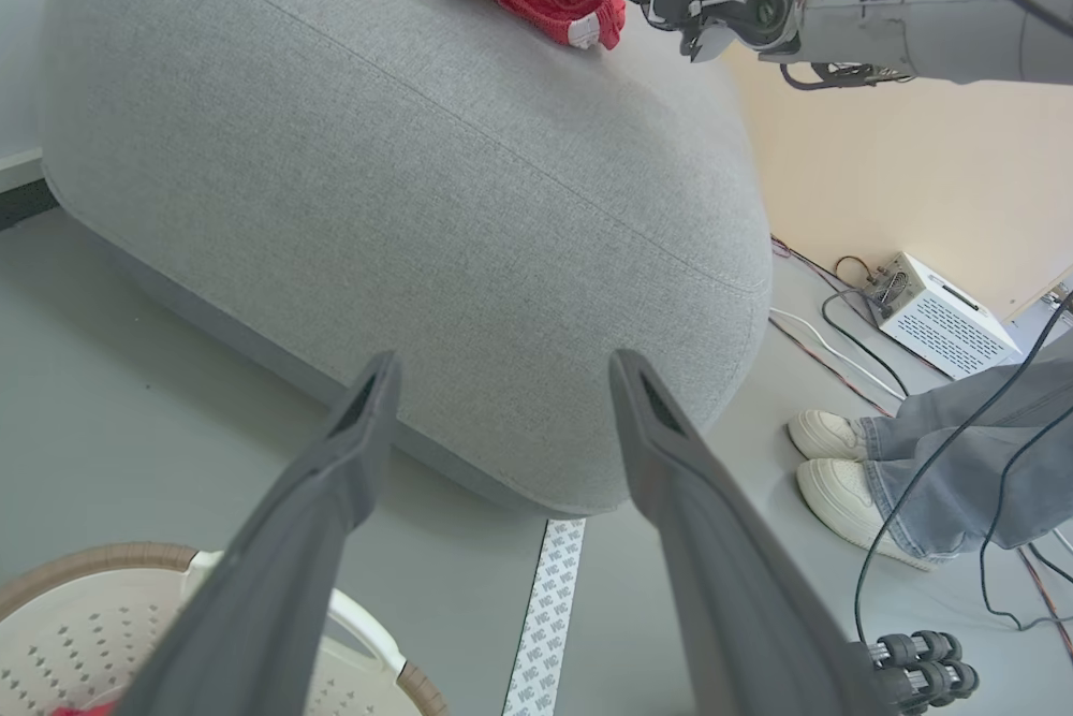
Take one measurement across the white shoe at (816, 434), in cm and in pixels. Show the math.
Real span ≈ 10.9 cm
Edges: (787, 433), (861, 436)
Apparent span = √((861 - 787)² + (436 - 433)²) = 74 px
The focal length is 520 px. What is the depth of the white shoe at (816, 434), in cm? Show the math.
Depth = focal length · real span / apparent span = 520 · 10.9 / 74 = 76.6 cm
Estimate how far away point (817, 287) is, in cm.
133.2
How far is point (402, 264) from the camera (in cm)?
34.3
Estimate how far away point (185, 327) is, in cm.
50.1
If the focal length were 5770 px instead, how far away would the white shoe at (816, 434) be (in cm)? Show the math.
Depth = focal length · real span / apparent span = 5770 · 10.9 / 74 = 849.9 cm
